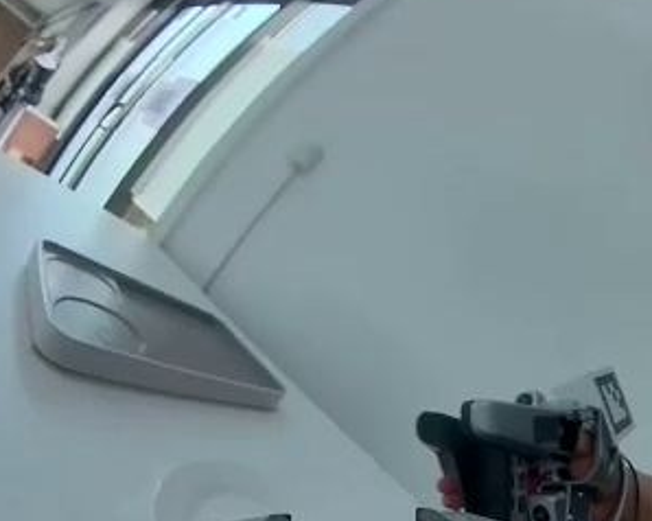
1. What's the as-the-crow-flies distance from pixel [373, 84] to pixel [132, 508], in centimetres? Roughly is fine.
About 124 cm
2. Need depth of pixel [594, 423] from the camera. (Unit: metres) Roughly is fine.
About 0.19 m
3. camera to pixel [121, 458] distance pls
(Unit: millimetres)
About 181 mm
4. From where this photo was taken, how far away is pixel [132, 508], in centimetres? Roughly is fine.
About 15 cm
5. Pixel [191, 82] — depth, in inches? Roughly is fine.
About 89 in
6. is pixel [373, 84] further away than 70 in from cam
No
